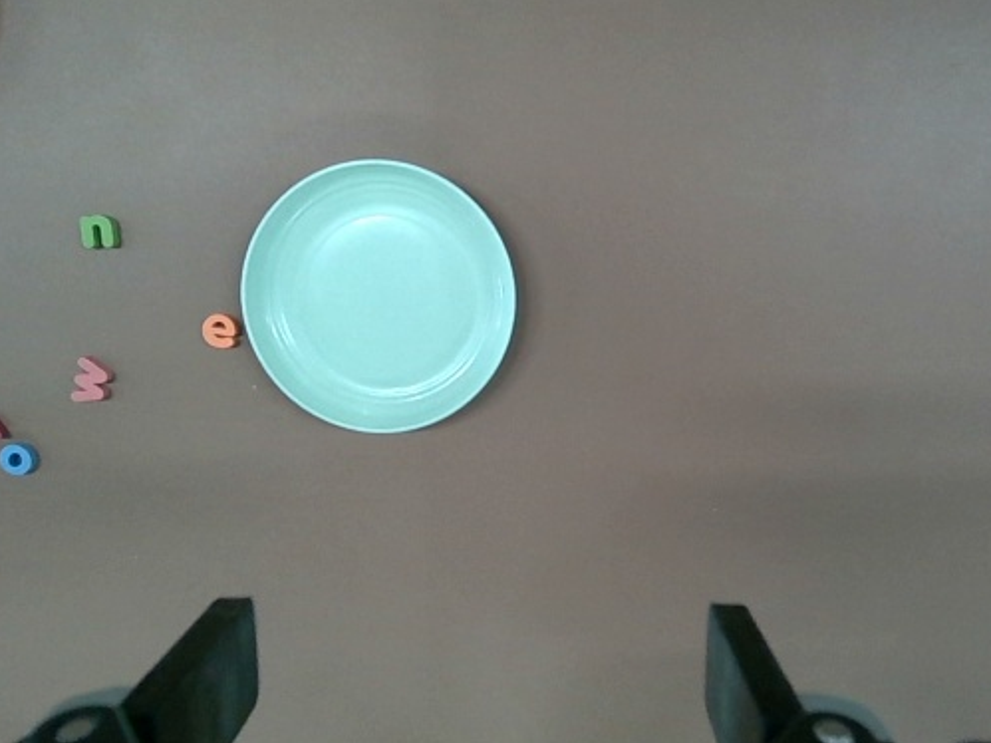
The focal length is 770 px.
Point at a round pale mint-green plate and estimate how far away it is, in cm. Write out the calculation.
Position in the image: (378, 269)
Edge pixels: (243, 296), (515, 296)
Size in pixels = 515 - 243 = 272 px
Actual size ≈ 19.8 cm
Distance = focal length * actual size / size in pixels = 770 * 19.8 / 272 = 56.1 cm
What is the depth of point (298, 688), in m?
0.64
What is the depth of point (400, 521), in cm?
61.1
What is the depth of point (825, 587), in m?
0.62
